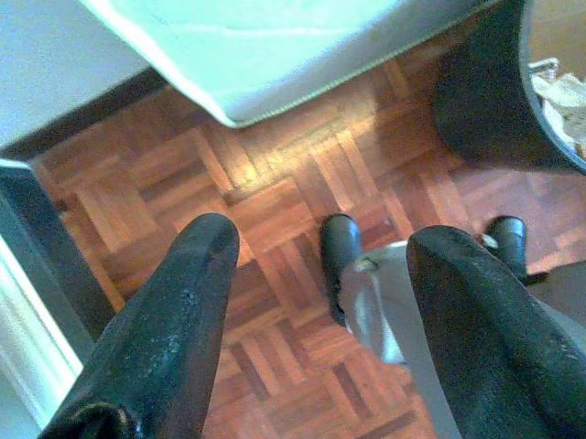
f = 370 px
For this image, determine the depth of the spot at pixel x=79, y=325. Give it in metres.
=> 0.575 metres.
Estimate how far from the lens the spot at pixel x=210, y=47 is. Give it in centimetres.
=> 27.0 centimetres.
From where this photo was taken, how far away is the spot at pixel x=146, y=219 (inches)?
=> 25.6 inches.
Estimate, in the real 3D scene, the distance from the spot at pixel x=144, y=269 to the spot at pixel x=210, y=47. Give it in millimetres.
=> 491 millimetres.
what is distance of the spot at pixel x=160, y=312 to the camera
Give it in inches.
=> 2.4 inches.
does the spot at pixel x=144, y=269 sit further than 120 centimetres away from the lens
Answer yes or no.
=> No.
